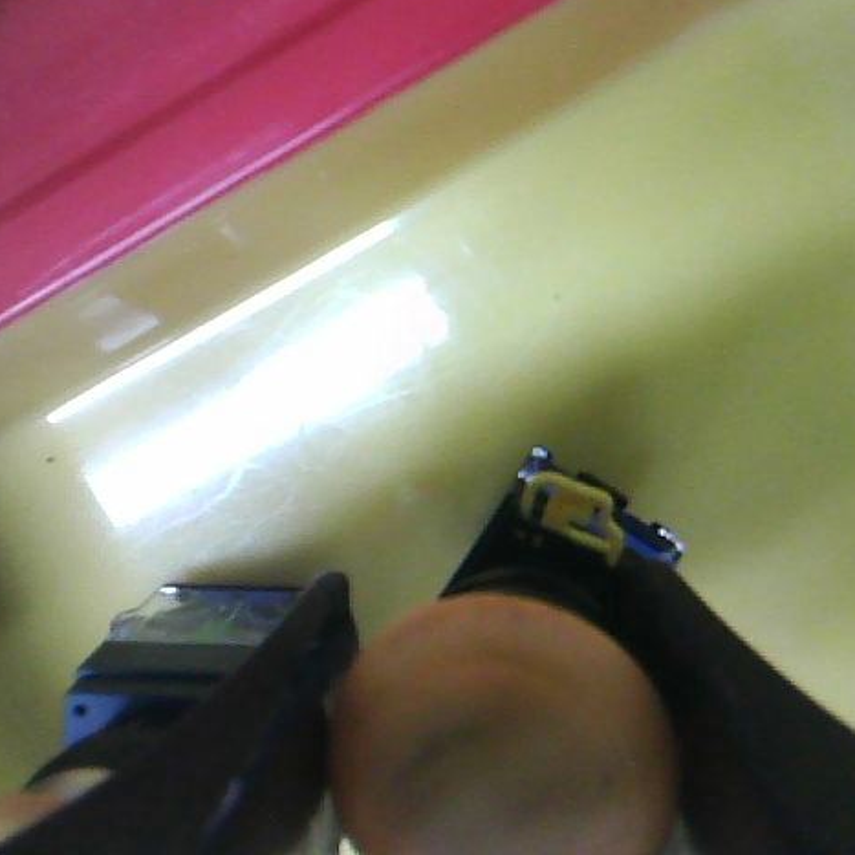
<question>How far the fingers are from the button at [508, 725]?
[A] 1.0 cm
[B] 2.4 cm
[C] 1.5 cm
[D] 3.6 cm</question>
<answer>[D] 3.6 cm</answer>
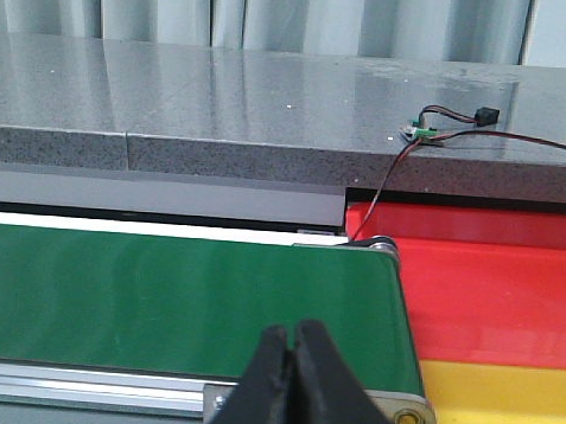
<question>How far the fingers are from the green conveyor belt at [148, 295]?
[A] 26.1 cm
[B] 15.0 cm
[C] 8.6 cm
[D] 4.9 cm</question>
<answer>[A] 26.1 cm</answer>
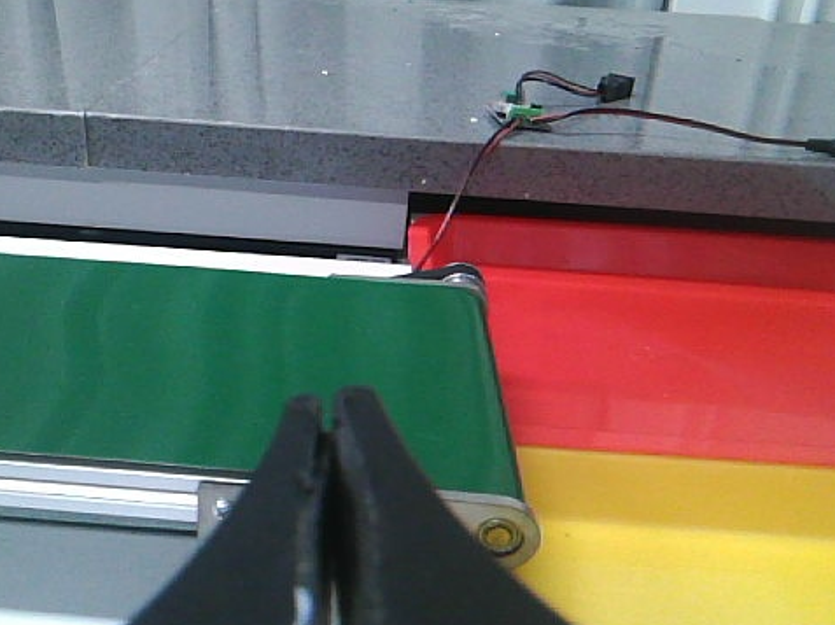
<question>How far the fingers are from the yellow tray at [713, 543]?
[A] 32.0 cm
[B] 66.5 cm
[C] 138.2 cm</question>
<answer>[A] 32.0 cm</answer>
